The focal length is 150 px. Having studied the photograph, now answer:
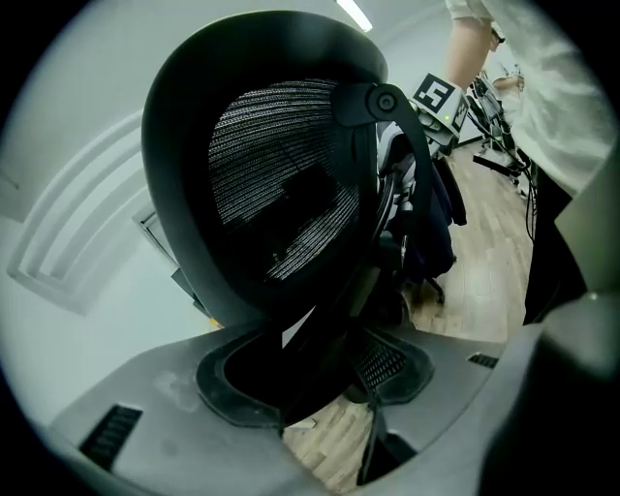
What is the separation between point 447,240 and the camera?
0.528m

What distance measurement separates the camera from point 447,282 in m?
0.847

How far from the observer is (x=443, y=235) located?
0.520 metres

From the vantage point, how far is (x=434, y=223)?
0.508m

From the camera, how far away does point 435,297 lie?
2.750ft

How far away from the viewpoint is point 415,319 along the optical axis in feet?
2.749

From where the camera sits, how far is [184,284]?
0.703 meters

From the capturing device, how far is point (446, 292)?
809 mm

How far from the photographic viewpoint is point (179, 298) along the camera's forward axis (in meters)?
0.790
